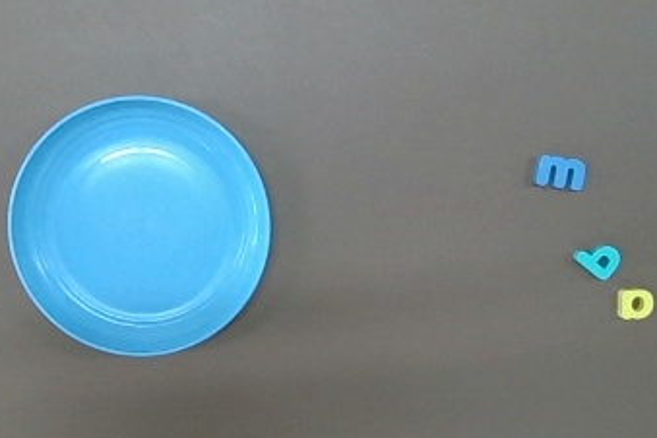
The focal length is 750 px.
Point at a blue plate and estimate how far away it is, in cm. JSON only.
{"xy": [138, 210], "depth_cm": 58.4}
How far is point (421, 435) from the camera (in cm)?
60.9
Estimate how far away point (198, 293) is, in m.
0.589
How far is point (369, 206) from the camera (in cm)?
58.9
